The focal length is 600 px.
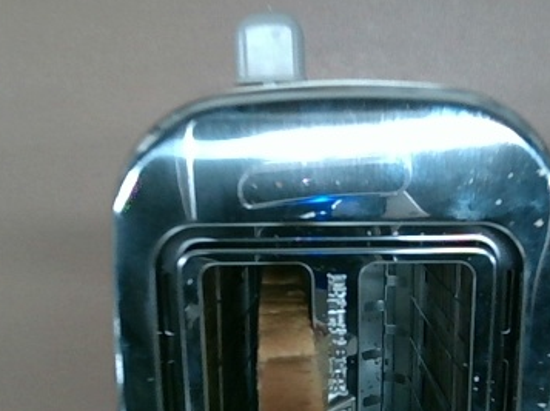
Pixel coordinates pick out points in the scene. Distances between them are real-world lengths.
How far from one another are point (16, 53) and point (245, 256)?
0.861 feet

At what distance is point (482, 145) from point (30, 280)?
0.314m

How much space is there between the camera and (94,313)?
1.287ft

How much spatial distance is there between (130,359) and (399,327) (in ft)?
0.328

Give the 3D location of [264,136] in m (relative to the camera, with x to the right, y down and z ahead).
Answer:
(-0.003, -0.021, 0.188)

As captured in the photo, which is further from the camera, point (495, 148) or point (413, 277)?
point (413, 277)

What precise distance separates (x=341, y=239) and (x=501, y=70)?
224 millimetres

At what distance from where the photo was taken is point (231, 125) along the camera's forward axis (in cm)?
19.0

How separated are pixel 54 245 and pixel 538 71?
318 mm

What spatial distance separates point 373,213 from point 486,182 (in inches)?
1.42

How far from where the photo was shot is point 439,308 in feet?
0.684

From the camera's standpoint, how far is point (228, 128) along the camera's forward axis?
0.190m

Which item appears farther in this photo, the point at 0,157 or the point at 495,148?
the point at 0,157

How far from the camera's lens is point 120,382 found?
0.666 feet

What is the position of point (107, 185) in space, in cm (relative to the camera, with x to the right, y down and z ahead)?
(-10.5, -1.2, 38.3)

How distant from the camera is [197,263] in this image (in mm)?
195

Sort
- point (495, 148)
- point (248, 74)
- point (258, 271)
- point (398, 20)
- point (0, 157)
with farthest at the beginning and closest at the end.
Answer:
point (0, 157) → point (398, 20) → point (248, 74) → point (258, 271) → point (495, 148)

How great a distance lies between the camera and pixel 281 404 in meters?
0.159

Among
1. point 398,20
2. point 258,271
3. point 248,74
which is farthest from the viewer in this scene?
point 398,20

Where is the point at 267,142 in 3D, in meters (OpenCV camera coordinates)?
(-0.002, -0.019, 0.188)

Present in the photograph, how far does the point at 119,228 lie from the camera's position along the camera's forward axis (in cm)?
19.6

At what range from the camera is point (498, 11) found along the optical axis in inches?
13.97
